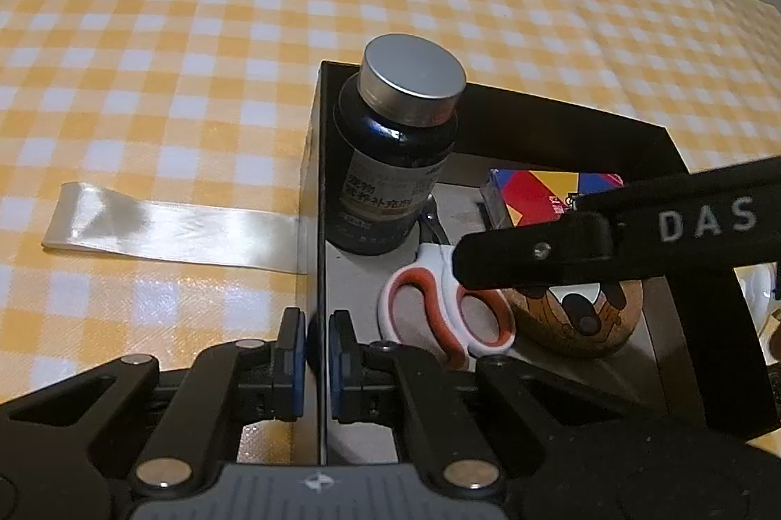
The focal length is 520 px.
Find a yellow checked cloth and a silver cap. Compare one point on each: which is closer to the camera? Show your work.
Yellow checked cloth: pixel (146, 54), depth ≈ 31.1 cm
Silver cap: pixel (409, 79), depth ≈ 18.6 cm
Comparison: 18.6 < 31.1
Closer: silver cap
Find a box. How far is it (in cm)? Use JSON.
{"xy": [692, 360], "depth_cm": 20.1}
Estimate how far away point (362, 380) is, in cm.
10.0
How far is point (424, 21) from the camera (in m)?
0.38
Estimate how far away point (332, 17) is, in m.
0.36
